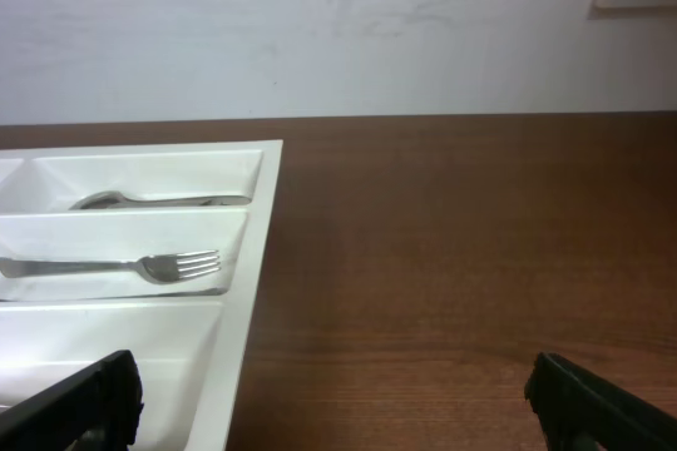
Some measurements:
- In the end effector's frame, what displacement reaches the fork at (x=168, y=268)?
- 14.0 cm left, then 10.4 cm down, then 22.1 cm forward.
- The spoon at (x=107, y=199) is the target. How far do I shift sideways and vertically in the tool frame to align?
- 24.1 cm left, then 8.3 cm down.
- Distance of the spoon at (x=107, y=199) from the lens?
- 42.6 cm.
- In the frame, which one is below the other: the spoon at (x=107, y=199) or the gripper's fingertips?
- The gripper's fingertips.
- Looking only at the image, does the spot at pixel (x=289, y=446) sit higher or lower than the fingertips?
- Lower.
